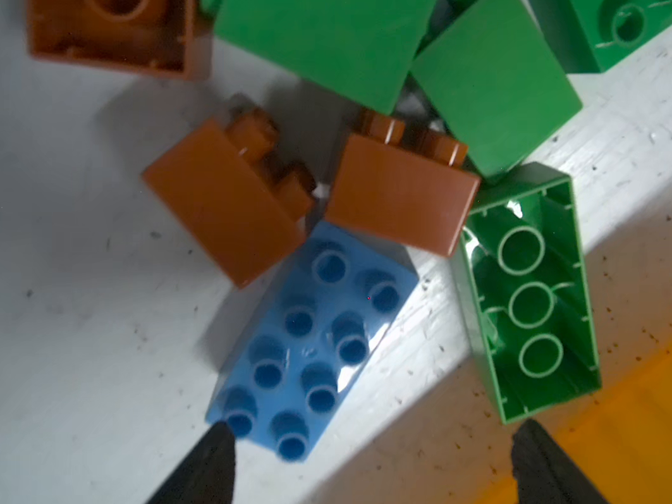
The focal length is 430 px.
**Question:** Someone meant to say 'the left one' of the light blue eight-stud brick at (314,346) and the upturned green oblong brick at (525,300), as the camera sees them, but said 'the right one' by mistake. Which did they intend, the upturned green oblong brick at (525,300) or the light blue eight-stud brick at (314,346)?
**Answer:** the light blue eight-stud brick

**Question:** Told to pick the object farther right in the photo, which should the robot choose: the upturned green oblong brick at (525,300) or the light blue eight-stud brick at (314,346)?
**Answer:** the upturned green oblong brick

